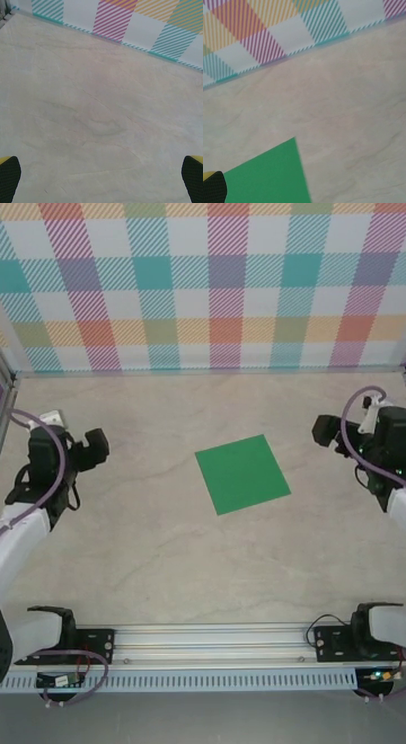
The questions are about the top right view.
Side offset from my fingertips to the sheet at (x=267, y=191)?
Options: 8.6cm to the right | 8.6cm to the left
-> 8.6cm to the left
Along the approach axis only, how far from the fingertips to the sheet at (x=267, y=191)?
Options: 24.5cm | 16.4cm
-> 16.4cm
